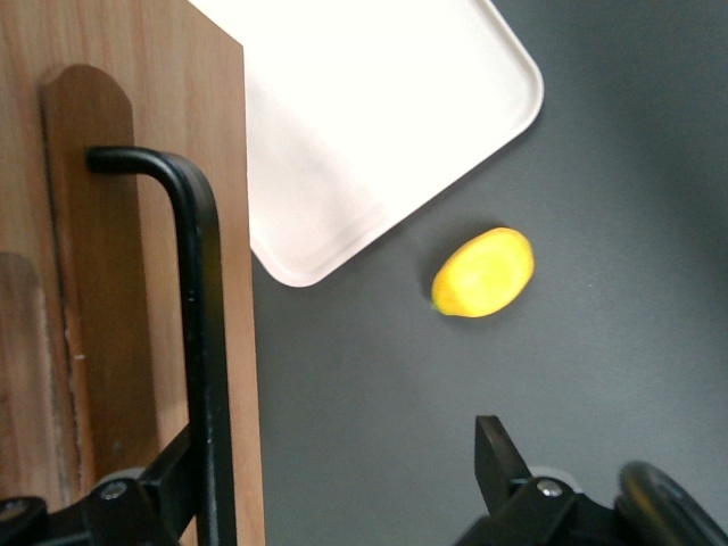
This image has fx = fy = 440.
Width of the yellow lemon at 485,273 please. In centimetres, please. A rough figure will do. ~6 centimetres
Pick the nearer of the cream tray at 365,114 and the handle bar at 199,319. the handle bar
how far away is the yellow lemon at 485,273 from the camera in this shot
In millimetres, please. ~328 millimetres
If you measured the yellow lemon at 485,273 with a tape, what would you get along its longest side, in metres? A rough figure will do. ~0.09 metres
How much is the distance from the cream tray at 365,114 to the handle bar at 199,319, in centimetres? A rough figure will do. ~28 centimetres
